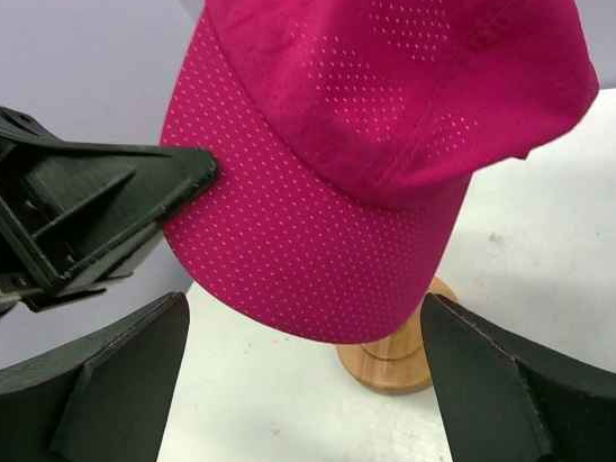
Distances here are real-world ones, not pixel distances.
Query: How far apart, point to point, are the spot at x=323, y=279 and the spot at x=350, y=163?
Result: ~5.2 cm
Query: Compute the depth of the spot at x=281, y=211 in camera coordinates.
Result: 18.9 cm or so.
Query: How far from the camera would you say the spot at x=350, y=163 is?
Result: Approximately 18.0 cm.
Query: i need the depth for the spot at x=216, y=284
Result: 18.9 cm or so.
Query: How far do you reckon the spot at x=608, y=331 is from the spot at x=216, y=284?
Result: 41.7 cm
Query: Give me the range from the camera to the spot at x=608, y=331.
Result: Approximately 42.8 cm.
